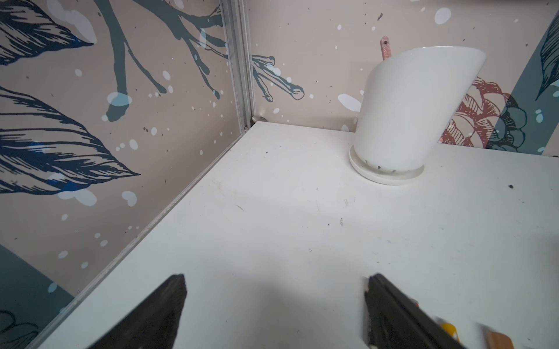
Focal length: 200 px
- Which of point x=330, y=60 and point x=323, y=209 is the camera farther from?
- Point x=330, y=60, I'd say.
- What's the length of the vector from point x=130, y=155 to point x=505, y=296? (in inches)
- I'd say 18.7 inches.
- In this picture, how far from the camera is point x=265, y=309? (in inches)
- Around 7.3 inches.
- What is the distance between the camera and point x=412, y=232? (in inches)
- Roughly 9.6 inches from the viewpoint.
- Depth reading at point x=195, y=35? (in inches)
- It's about 14.8 inches away.
- how far behind point x=505, y=296, depth-wise, is point x=130, y=155? (in inches)
- Something like 4.5 inches.
